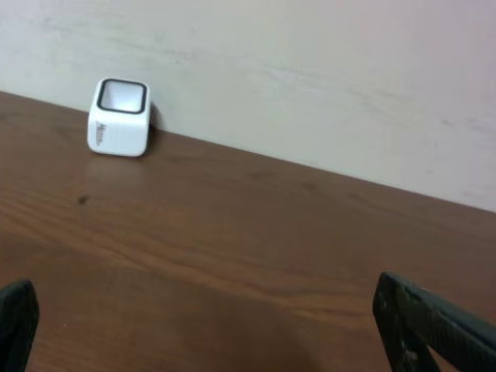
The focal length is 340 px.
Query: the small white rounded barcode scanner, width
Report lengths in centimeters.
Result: Around 8.6 cm.
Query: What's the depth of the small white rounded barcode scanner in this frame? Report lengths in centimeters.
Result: Around 48.8 cm.
